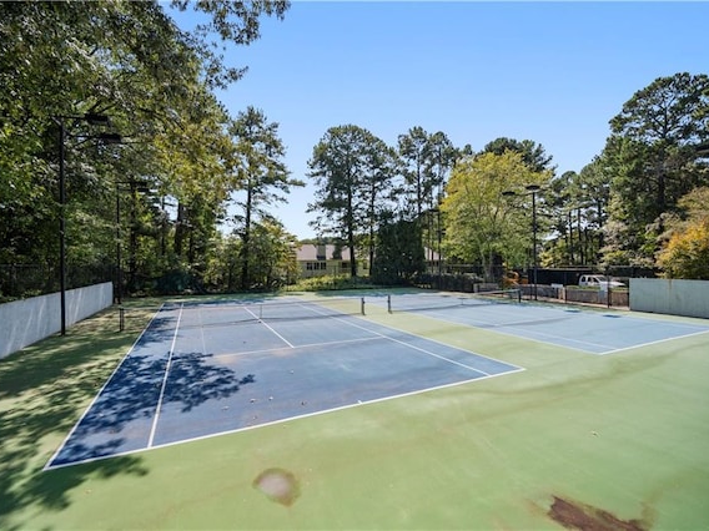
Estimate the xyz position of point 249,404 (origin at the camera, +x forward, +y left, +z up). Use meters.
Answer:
(6.30, 1.95, -2.56)

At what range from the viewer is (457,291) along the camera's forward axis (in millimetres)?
30000

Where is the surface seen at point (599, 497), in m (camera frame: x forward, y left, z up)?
(3.83, -2.65, -2.52)

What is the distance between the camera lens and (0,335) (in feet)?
29.6

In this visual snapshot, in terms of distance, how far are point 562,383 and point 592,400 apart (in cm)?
90

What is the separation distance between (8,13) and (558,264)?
52.6 meters

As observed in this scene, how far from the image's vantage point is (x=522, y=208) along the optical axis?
2934cm

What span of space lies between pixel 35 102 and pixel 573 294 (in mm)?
26211

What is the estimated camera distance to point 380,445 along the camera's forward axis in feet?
16.0

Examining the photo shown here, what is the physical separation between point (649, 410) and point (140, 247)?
3068cm

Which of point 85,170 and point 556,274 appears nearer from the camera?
point 85,170

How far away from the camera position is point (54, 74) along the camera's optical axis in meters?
6.93

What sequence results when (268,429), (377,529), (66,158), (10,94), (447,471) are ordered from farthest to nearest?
(66,158) → (10,94) → (268,429) → (447,471) → (377,529)

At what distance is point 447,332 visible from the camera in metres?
12.7

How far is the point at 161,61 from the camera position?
7467 mm

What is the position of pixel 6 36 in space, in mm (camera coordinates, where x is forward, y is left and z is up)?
(5574, 5799, 3820)

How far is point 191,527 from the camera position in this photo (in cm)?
325

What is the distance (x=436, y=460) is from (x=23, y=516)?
178 inches

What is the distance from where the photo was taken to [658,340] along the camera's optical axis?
11.4 meters

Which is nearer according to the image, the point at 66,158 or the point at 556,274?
the point at 66,158

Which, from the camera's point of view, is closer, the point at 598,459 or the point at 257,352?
the point at 598,459

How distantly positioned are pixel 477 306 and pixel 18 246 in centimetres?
2109

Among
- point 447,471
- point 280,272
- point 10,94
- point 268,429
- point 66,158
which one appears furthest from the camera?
point 280,272
